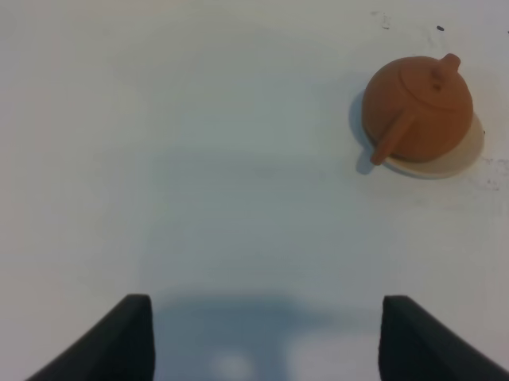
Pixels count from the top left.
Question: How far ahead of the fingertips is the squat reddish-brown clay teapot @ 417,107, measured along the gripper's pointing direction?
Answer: About 283mm, forward only.

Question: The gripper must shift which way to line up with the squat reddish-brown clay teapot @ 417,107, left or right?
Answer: Right!

